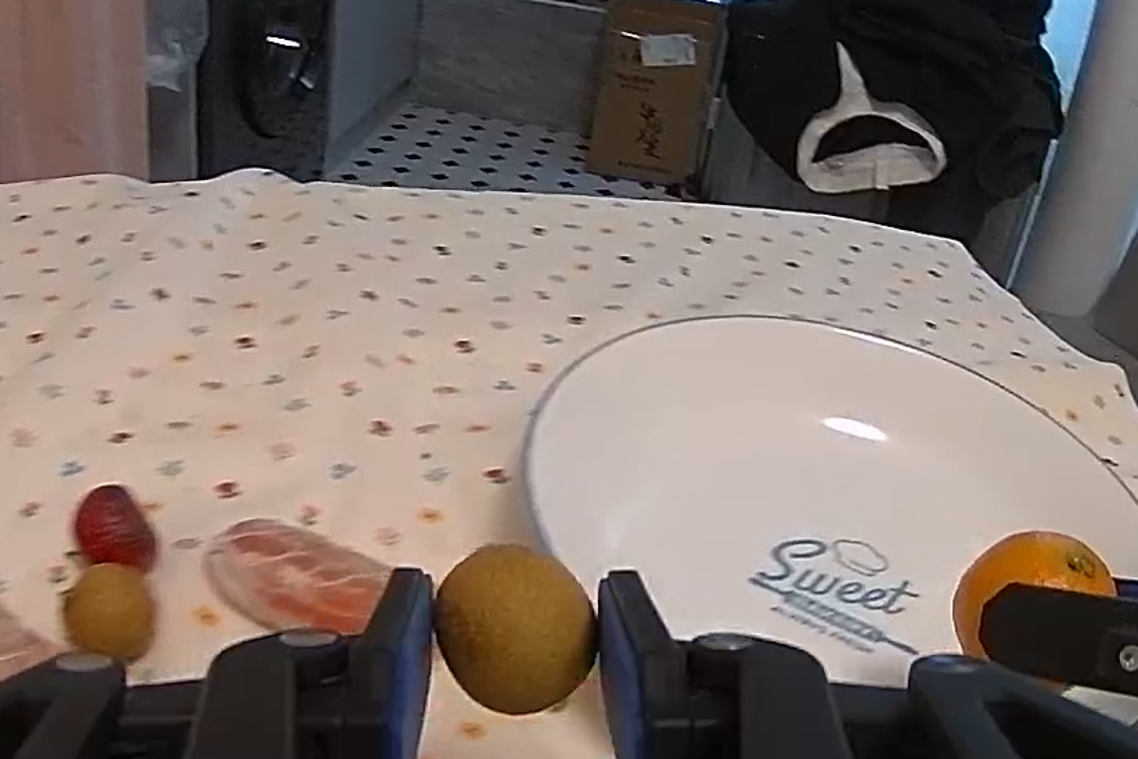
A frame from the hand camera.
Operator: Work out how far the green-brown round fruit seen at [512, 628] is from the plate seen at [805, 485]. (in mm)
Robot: 227mm.
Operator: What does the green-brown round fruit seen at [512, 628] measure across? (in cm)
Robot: 2.4cm.
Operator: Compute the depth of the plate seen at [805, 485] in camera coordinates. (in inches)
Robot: 13.4in.
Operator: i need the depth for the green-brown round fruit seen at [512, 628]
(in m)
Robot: 0.136m.
